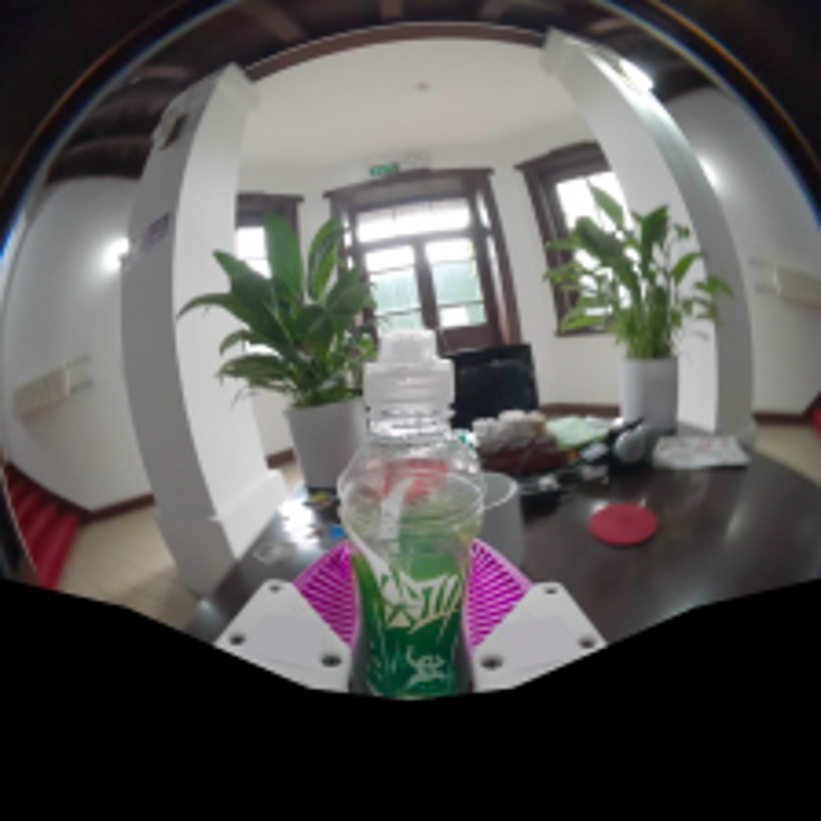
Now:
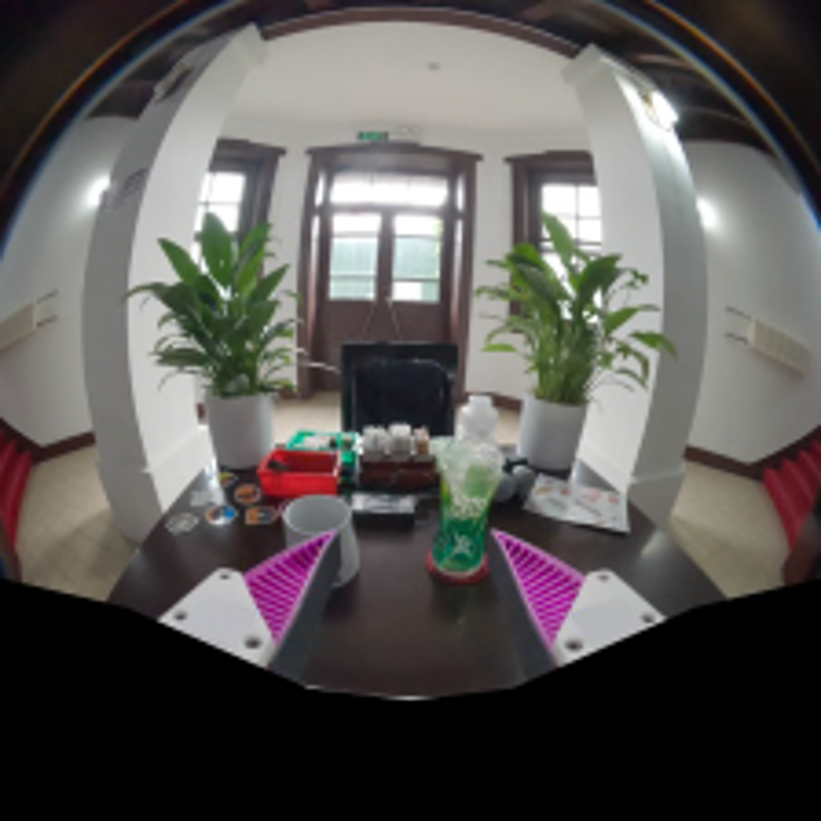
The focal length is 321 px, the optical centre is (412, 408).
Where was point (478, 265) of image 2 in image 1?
[517, 276]
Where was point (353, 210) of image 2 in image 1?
[383, 246]
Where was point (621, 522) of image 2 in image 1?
[740, 457]
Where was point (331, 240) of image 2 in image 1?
[368, 279]
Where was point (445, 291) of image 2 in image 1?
[491, 310]
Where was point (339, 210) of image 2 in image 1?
[369, 248]
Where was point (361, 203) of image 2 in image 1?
[389, 238]
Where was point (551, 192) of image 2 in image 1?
[566, 189]
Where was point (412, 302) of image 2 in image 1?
[461, 327]
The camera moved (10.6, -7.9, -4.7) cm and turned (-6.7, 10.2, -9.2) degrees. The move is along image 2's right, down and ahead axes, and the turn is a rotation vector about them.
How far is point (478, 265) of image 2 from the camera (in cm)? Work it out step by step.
Match in image 1: (517, 276)
Lens distortion: too large to triangulate
Depth by eye: about 316.4 cm
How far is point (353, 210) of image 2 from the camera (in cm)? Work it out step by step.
Match in image 1: (383, 246)
Lens distortion: too large to triangulate
Depth by eye: about 317.0 cm
